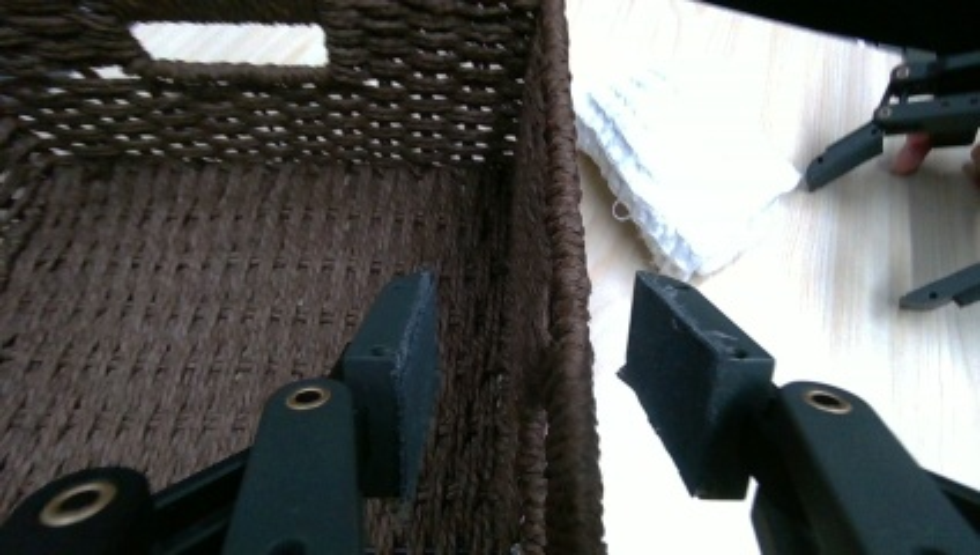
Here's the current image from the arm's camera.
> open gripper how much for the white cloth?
7.2 centimeters
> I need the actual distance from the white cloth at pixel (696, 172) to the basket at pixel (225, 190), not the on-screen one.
24.3 centimeters
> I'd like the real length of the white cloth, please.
10.5 centimeters
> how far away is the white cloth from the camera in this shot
23.8 centimeters
